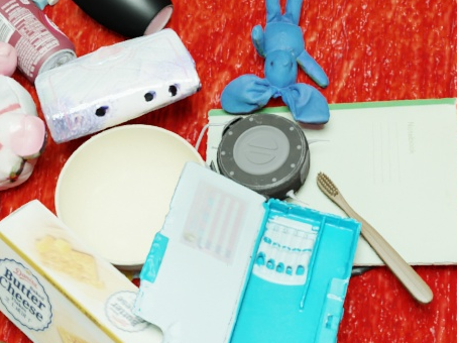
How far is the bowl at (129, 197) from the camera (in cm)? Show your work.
Endpoints: (167, 129), (92, 251)
Physical span ~ 14.2 cm
Span in pixels = sqrt((167 - 92)**2 + (251 - 129)**2) = 143 px
Focal length ~ 930 px
Depth = focal length * physical span / span in pixels = 930 * 14.2 / 143 = 92.3 cm
